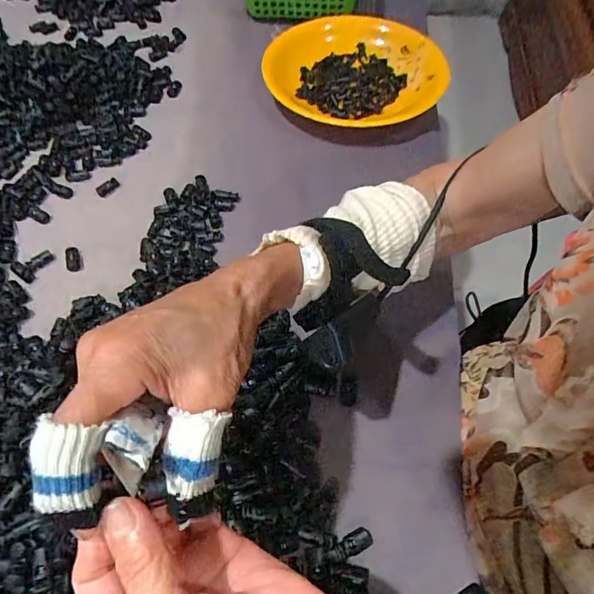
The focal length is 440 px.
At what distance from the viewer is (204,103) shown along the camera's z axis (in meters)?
0.651

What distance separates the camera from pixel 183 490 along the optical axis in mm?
180

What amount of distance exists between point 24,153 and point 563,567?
0.679 metres

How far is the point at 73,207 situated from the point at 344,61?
0.440 m

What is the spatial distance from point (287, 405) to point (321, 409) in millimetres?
31

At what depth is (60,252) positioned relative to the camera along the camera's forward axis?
0.484 meters

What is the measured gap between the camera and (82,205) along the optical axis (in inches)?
20.71

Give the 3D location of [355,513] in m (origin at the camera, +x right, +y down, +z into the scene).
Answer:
(0.047, 0.173, 0.346)

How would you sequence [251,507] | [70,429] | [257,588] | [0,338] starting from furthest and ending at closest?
1. [0,338]
2. [251,507]
3. [257,588]
4. [70,429]

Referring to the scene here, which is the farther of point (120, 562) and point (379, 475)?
point (379, 475)

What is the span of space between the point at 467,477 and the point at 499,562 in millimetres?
59

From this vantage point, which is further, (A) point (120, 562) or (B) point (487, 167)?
(B) point (487, 167)

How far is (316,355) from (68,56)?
22.63 inches

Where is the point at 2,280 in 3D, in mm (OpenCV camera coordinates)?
(-303, -17, 458)

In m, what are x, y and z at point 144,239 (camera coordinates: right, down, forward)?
(-0.168, -0.062, 0.489)

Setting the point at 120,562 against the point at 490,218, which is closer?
the point at 120,562

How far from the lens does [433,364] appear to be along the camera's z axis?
41.2 centimetres

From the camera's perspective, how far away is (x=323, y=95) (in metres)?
0.622

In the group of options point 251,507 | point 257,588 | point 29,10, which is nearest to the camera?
point 257,588

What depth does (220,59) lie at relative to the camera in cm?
68.3

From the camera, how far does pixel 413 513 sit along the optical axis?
350 mm

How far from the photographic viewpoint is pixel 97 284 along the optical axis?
1.526 feet

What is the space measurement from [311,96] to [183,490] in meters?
0.574
